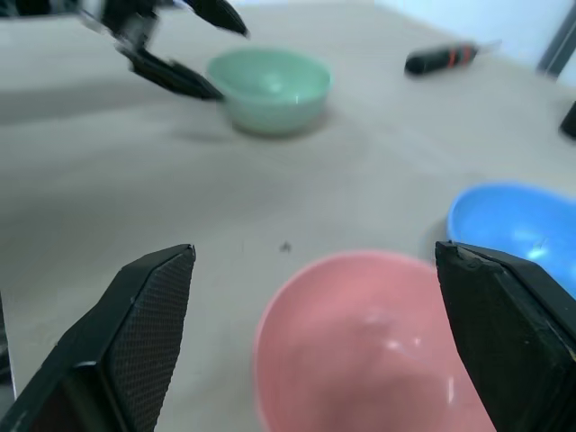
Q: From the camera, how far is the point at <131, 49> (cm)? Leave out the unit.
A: 29.3
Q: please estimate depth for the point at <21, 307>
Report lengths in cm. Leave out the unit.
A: 22.6
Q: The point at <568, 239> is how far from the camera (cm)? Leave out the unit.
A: 26.0
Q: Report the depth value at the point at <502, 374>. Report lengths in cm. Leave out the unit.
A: 6.8
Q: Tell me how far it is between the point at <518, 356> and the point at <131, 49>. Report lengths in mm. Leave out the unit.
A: 329
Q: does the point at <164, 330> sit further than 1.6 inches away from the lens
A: Yes.
